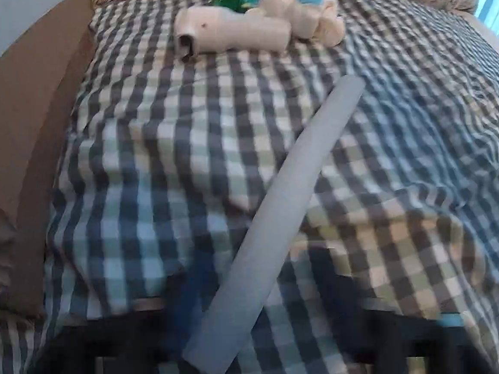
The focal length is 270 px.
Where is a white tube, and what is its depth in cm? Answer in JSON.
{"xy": [214, 345], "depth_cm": 9.4}
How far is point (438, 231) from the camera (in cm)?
12.0
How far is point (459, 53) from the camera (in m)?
0.252
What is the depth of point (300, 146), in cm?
14.9
